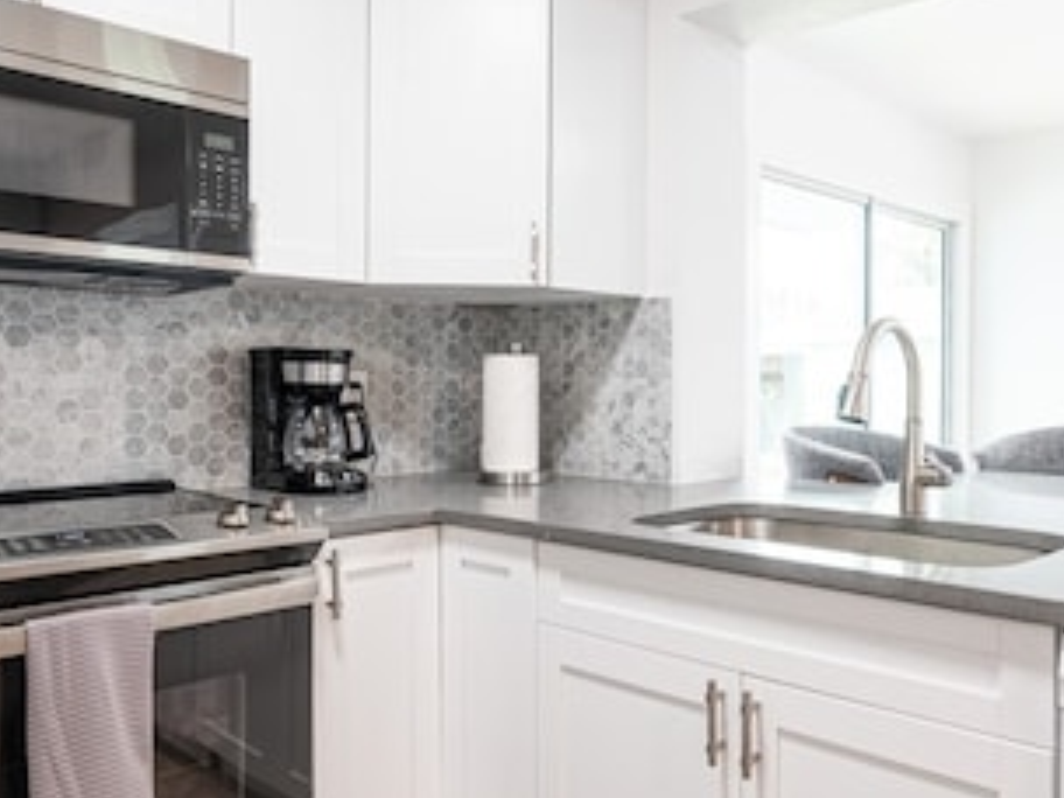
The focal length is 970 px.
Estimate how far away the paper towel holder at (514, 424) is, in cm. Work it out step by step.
Edge pixels: (510, 350), (510, 486)
Actual size ≈ 34.3 cm
Size in pixels = 486 − 350 = 136 px
Distance = focal length × actual size / size in pixels = 970 × 34.3 / 136 = 244.6 cm
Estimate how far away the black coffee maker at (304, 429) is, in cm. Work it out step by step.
Edge pixels: (312, 348), (312, 494)
Actual size ≈ 33.3 cm
Size in pixels = 494 − 348 = 146 px
Distance = focal length × actual size / size in pixels = 970 × 33.3 / 146 = 221.2 cm
